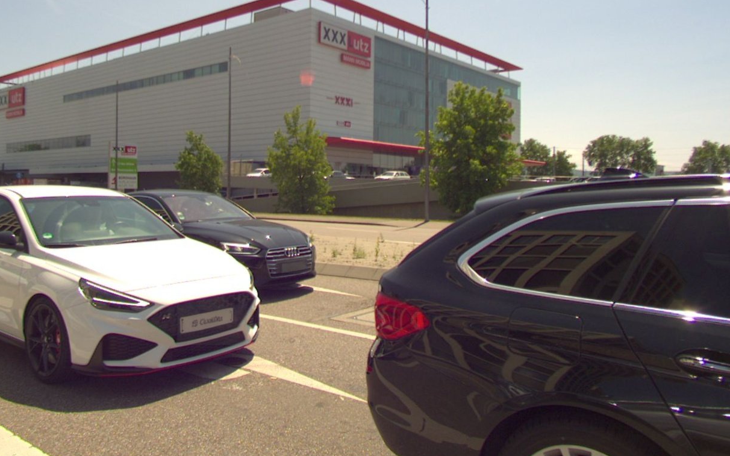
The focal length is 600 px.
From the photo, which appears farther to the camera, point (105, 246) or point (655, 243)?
point (105, 246)

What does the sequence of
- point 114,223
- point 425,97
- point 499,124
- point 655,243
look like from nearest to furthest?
point 655,243 → point 114,223 → point 425,97 → point 499,124

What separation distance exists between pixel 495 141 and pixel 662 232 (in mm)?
33047

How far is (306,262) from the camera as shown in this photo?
798 centimetres

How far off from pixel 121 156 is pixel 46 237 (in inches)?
2076

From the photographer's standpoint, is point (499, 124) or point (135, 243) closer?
point (135, 243)

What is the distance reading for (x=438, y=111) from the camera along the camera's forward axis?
34.6 m

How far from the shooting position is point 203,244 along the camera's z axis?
5.45 meters

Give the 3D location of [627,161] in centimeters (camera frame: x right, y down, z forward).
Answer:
(117, -30, 289)

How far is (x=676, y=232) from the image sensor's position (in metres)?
2.17

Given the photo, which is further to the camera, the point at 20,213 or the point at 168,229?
the point at 168,229

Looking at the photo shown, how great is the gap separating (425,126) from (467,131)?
306 centimetres

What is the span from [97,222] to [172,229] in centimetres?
89

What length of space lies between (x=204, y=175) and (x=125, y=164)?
9715mm

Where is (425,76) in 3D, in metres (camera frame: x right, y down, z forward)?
(3.05, -7.51, 30.81)

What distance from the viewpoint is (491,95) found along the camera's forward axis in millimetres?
35841

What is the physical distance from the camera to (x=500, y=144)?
110 ft

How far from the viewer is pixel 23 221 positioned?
4.68 metres

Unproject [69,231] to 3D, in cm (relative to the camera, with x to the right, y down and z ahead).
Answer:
(-298, 5, 576)

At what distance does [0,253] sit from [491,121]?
32427 mm

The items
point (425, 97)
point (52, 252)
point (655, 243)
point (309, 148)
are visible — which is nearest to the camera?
point (655, 243)

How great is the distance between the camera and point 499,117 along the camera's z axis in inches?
1350

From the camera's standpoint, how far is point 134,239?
16.4 feet
